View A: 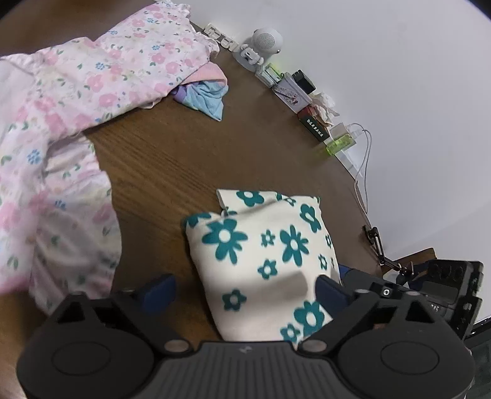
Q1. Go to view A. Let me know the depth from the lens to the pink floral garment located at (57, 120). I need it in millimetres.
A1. 117 mm

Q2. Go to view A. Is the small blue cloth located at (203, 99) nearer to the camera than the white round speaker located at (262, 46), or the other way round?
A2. the small blue cloth

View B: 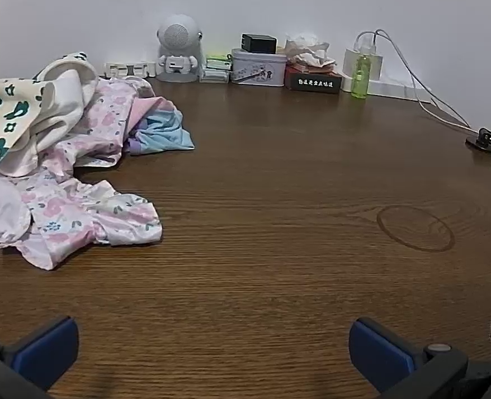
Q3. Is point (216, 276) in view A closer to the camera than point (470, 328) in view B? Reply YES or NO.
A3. YES

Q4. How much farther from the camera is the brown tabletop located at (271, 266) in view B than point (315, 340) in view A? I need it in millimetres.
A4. 244 mm

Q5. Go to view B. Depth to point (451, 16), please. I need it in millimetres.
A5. 838 mm

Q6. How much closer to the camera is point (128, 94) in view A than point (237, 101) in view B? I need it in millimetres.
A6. 498 mm

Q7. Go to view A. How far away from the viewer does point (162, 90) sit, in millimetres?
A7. 232 mm

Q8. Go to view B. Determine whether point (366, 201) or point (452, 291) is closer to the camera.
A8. point (452, 291)

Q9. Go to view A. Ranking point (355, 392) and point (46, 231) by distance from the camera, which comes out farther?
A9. point (46, 231)

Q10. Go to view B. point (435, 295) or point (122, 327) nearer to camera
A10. point (122, 327)

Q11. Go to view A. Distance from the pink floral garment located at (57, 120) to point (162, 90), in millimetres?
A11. 137 mm

